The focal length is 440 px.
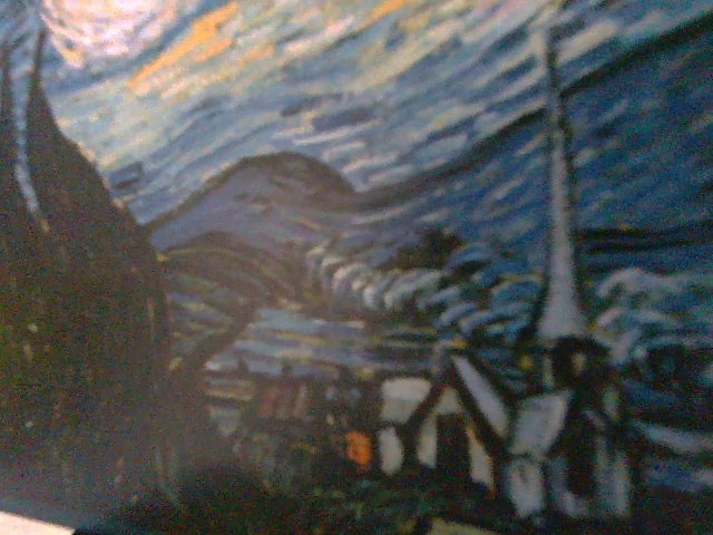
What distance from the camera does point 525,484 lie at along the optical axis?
39 millimetres

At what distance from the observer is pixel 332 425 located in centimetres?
4.3

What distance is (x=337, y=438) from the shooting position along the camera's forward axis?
43 mm
